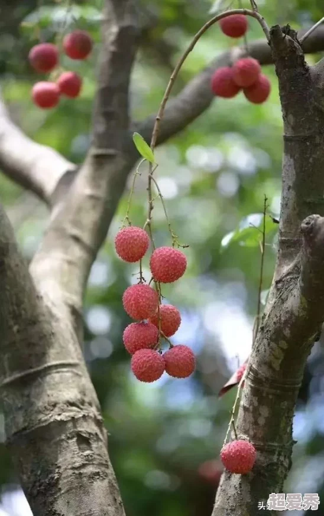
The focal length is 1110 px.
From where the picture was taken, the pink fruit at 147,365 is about 0.962 m away.
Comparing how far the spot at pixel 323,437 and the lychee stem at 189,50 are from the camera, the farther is the spot at pixel 323,437.
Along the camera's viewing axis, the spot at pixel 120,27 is 1.534 m out.
